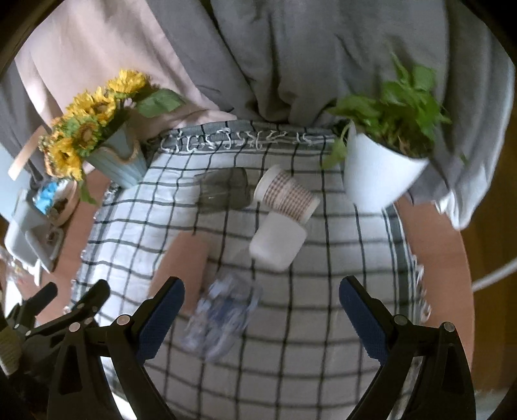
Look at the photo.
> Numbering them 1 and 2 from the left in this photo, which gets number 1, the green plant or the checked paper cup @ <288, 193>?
the checked paper cup
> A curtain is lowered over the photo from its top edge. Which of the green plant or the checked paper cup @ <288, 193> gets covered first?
the green plant
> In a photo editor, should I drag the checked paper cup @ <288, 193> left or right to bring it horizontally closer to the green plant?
right
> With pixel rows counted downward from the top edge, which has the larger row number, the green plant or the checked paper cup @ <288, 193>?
the checked paper cup
